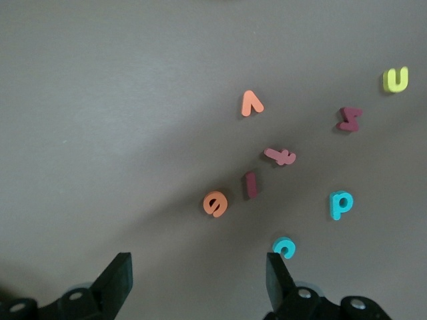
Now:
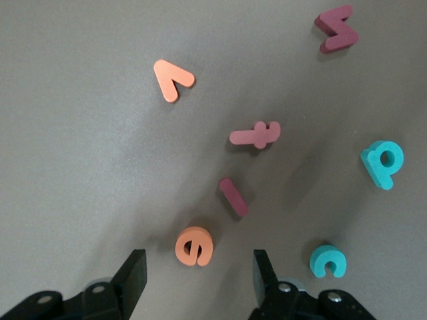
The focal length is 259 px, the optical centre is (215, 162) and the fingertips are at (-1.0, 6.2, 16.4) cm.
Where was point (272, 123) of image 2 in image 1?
[292, 154]
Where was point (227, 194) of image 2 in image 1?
[249, 182]
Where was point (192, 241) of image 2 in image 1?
[216, 200]
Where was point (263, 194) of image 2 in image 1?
[267, 191]
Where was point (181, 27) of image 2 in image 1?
[268, 77]
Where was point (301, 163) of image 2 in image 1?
[297, 183]
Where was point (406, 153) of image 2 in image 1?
[355, 204]
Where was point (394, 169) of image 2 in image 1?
[344, 210]
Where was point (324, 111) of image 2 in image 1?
[322, 160]
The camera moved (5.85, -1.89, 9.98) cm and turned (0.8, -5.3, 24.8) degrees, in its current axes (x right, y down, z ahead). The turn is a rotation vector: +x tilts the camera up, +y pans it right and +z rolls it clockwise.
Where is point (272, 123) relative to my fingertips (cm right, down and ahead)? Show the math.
Match in image 1: (292, 154)
Lens distortion: small
Corrected for the turn = (292, 154) rotated by (-0.8, 5.3, -24.8) degrees = (308, 120)
Shift in x = 308 - 272 = 36 px
Pixels from centre = 308 - 215 = 93 px
Depth = (focal length × move right - pixels from centre × move ahead) / shift = (259 × 5.85 - 93 × 9.98) / 36 = (1515.15 - 928.14) / 36 = 587.01 / 36 = 16.3 cm
Right of the camera = (x - centre x) × depth / focal length = (272 - 215) × 16.3 / 259 = 3.6 cm
Down from the camera = (y - centre y) × depth / focal length = (123 - 162) × 16.3 / 259 = -2.5 cm
From the fingertips = (right, down, depth) - fingertips = (3.6, -2.5, 16.3) - (-1.0, 6.2, 16.4) = (4.6, -8.7, -0.1) cm
Would the fingertips close on that exact spot? no
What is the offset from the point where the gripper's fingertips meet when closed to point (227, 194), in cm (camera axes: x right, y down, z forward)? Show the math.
Match in image 1: (249, 182)
Lens distortion: small
Corrected for the turn = (249, 182) rotated by (-0.8, 5.3, -24.8) degrees = (279, 164)
Shift in x = 279 - 227 = 52 px
Pixels from centre = 279 - 215 = 64 px
Depth = (focal length × move right - pixels from centre × move ahead) / shift = (259 × 5.85 - 64 × 9.98) / 52 = (1515.15 - 638.72) / 52 = 876.43 / 52 = 16.9 cm
Right of the camera = (x - centre x) × depth / focal length = (227 - 215) × 16.9 / 259 = 0.8 cm
Down from the camera = (y - centre y) × depth / focal length = (194 - 162) × 16.9 / 259 = 2.1 cm
From the fingertips = (right, down, depth) - fingertips = (0.8, 2.1, 16.9) - (-1.0, 6.2, 16.4) = (1.8, -4.1, 0.5) cm
Would the fingertips close on that exact spot? no
